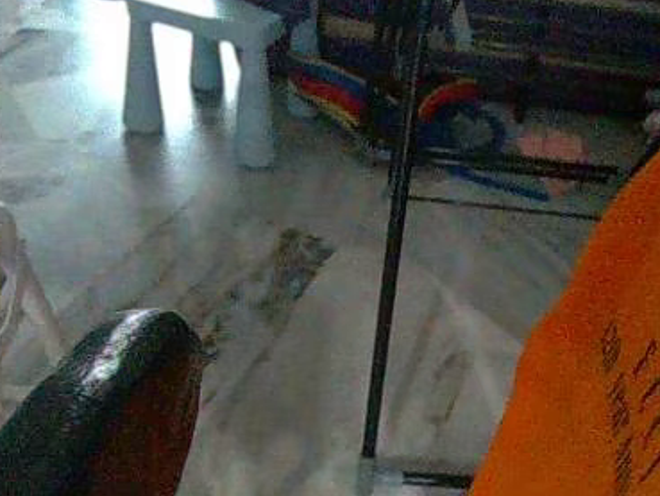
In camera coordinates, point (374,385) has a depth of 81.1 cm.
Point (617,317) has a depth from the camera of 33.0 cm.
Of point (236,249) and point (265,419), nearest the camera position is point (265,419).
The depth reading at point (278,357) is 102.2 cm.
